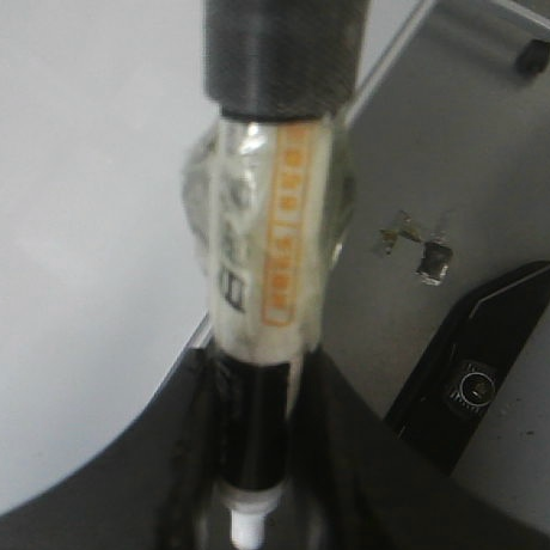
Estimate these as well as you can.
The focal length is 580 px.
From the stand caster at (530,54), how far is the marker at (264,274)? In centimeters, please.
115.3 centimetres
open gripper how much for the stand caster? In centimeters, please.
5.4 centimetres
